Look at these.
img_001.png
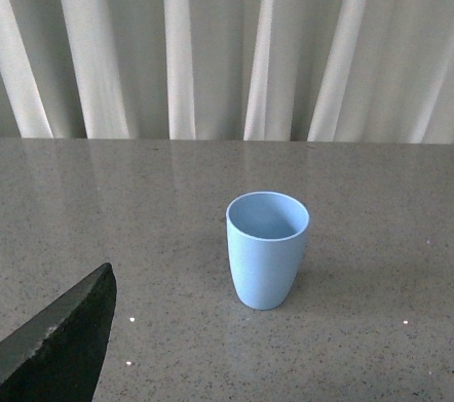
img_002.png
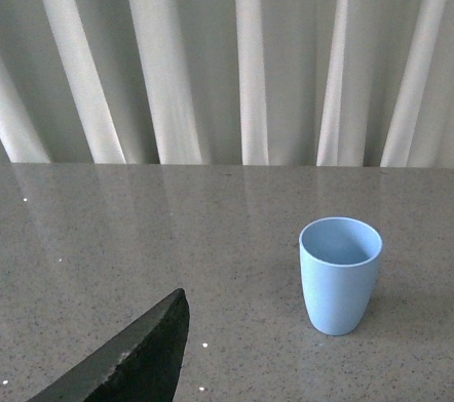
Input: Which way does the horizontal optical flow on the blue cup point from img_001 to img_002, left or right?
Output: Right
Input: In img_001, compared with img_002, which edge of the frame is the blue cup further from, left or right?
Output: Right
